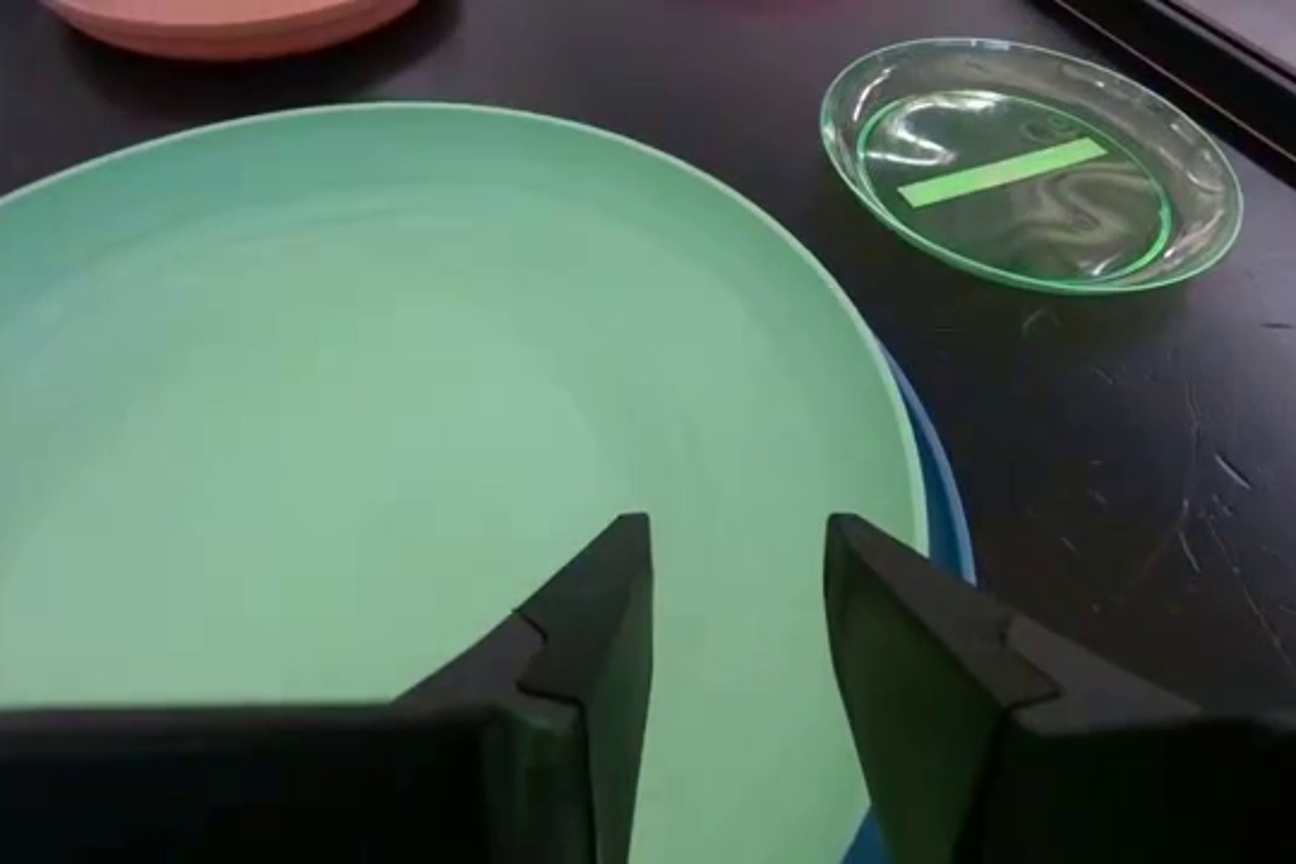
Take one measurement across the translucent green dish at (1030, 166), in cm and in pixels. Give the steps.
Real size ≈ 15.8 cm
Edges: (824, 99), (1234, 235)
Size in pixels = sqrt((1234 - 824)^2 + (235 - 99)^2) = 432 px
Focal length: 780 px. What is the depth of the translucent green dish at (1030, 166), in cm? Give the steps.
Depth = focal length * real size / size in pixels = 780 * 15.8 / 432 = 28.5 cm
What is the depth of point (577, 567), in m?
0.086
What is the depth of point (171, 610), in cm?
17.4
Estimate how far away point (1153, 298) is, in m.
0.266
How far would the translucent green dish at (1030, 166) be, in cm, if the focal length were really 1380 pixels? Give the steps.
Depth = focal length * real size / size in pixels = 1380 * 15.8 / 432 = 50.5 cm
